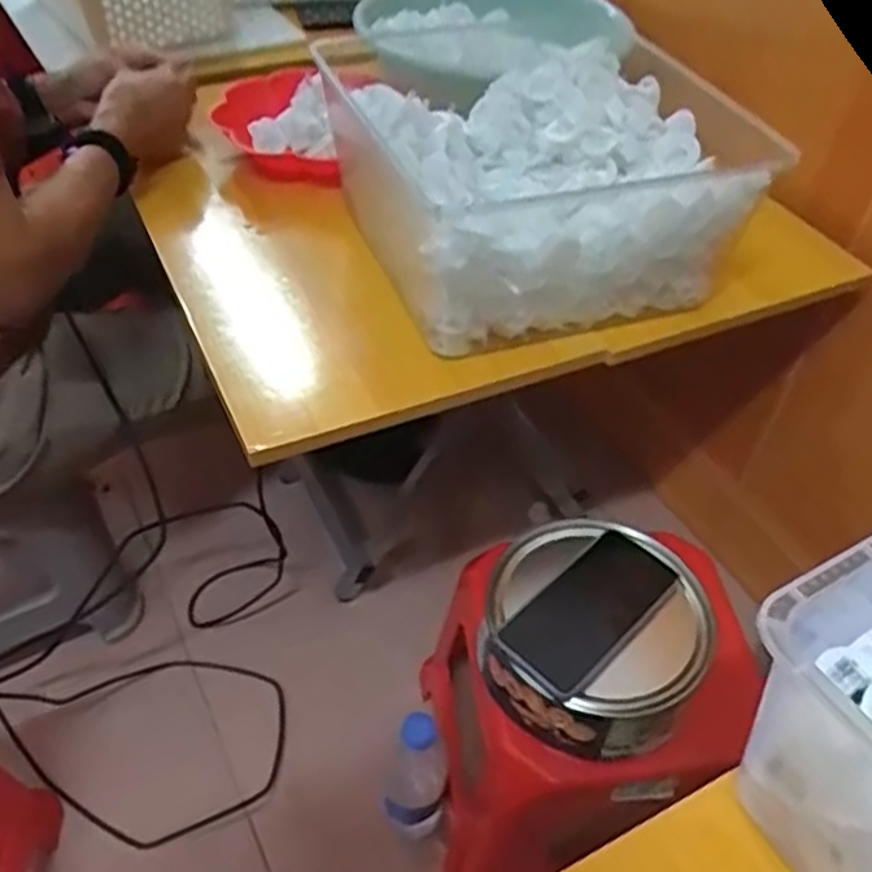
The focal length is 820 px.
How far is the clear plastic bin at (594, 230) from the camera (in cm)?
74.5
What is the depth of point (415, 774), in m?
0.784
